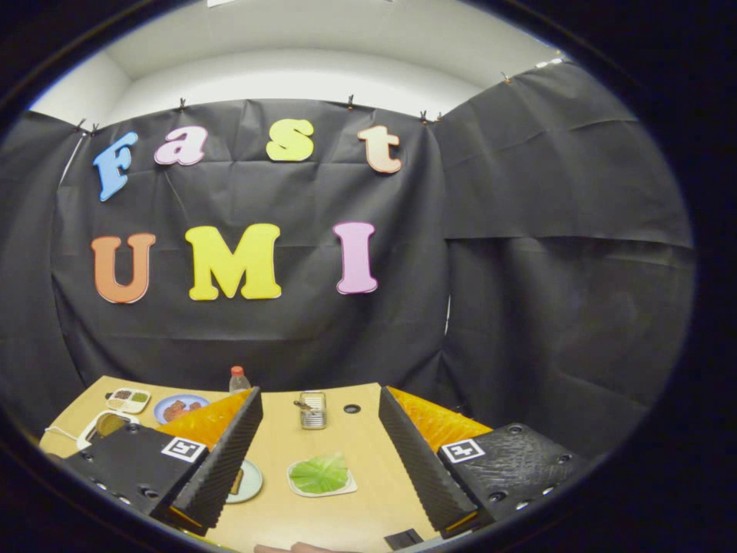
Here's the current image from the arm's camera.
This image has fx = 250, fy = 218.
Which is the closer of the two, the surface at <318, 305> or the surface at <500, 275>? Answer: the surface at <500, 275>
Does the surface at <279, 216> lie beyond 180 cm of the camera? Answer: no
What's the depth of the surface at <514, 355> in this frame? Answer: 68.6 cm
